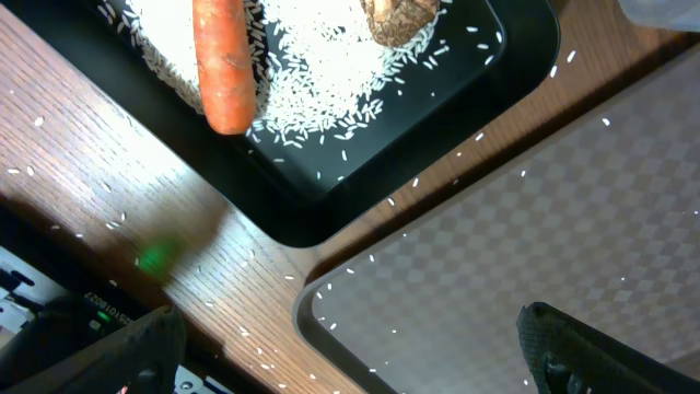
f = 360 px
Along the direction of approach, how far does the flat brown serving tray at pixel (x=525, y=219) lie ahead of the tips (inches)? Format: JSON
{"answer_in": 6.0}
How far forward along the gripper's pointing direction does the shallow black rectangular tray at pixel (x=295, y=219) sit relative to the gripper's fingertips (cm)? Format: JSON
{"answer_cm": 13.3}
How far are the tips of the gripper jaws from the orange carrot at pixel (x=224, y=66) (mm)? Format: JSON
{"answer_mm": 144}
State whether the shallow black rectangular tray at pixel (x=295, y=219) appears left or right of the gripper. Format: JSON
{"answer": "left"}
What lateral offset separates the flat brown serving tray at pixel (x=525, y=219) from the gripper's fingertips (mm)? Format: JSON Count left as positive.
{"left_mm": -125}
